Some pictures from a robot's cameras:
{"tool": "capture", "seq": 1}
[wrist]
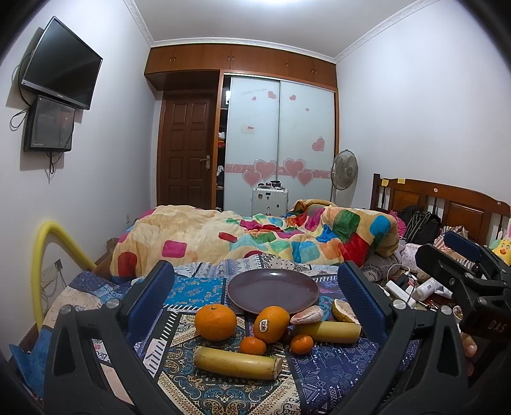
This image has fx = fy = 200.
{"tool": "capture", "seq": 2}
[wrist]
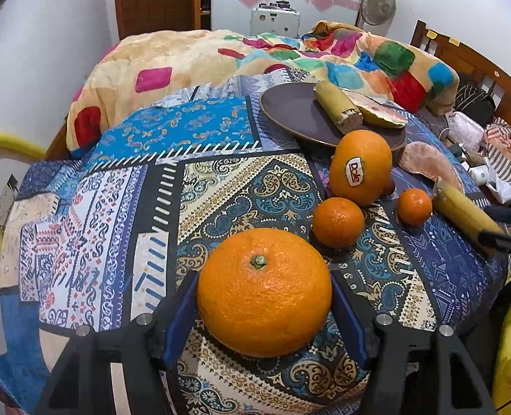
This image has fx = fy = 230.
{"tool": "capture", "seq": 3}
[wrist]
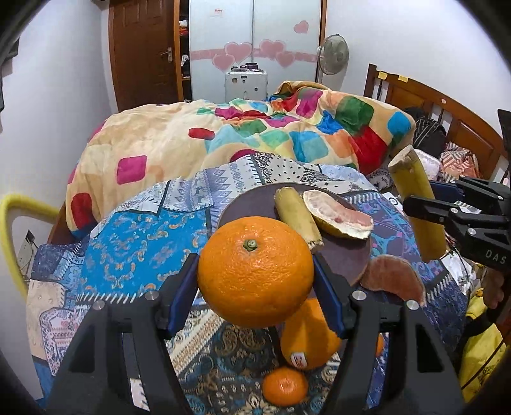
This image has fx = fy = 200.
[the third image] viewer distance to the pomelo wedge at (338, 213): 24 cm
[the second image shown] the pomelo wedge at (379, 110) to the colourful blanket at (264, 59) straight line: 32 cm
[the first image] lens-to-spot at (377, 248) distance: 78 cm
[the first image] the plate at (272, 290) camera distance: 41 cm
